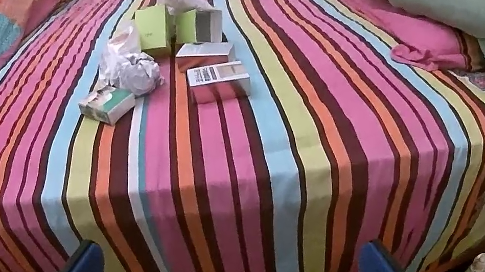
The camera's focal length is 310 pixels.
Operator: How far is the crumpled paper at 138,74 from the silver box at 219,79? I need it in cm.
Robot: About 11.2 cm.
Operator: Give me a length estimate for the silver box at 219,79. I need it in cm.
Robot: About 7.8 cm.
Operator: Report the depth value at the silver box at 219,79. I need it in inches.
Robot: About 15.6 in.
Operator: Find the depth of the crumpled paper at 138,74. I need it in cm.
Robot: About 40.1 cm.
